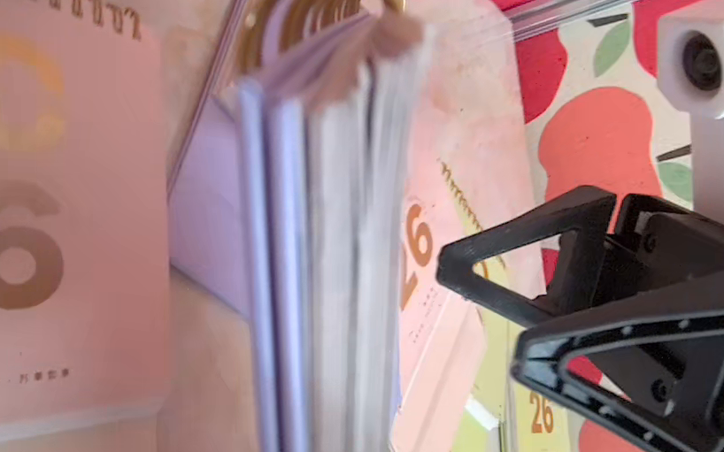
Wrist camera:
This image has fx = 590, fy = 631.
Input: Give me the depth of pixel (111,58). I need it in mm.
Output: Around 210 millimeters.
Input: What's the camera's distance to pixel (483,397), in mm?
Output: It's 460 millimeters away.
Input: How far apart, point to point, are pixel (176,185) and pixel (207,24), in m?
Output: Straight line: 0.081 meters.
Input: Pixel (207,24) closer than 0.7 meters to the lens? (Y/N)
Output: Y
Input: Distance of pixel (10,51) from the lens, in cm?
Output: Roughly 17.7 centimeters from the viewpoint.
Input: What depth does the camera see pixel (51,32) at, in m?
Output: I'd estimate 0.191 meters.
